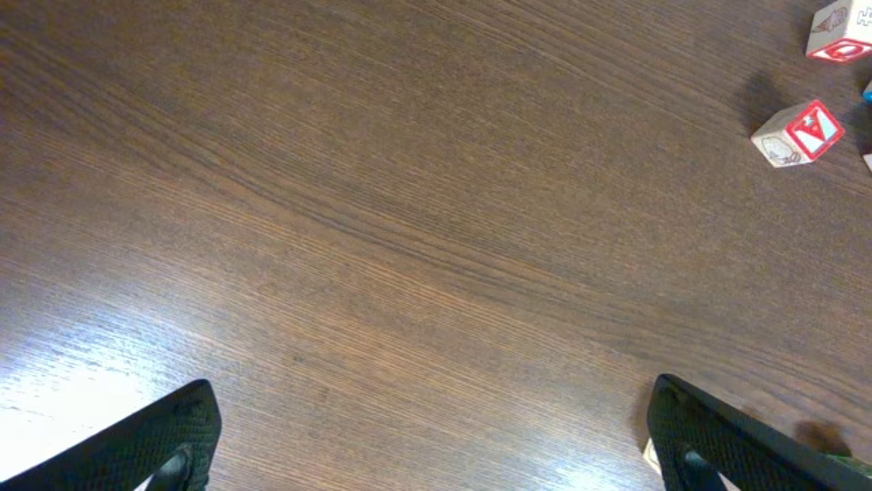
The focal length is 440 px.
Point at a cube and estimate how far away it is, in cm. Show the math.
Location: (800, 131)
Opposite edges: (778, 111), (817, 157)
Size in pixels = sqrt((817 - 778)^2 + (157 - 111)^2) = 60 px
Actual size: about 4.1 cm
Depth = focal length * actual size / size in pixels = 440 * 4.1 / 60 = 30.1 cm
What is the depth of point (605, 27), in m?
0.311
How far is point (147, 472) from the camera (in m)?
0.072
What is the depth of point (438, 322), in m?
0.316
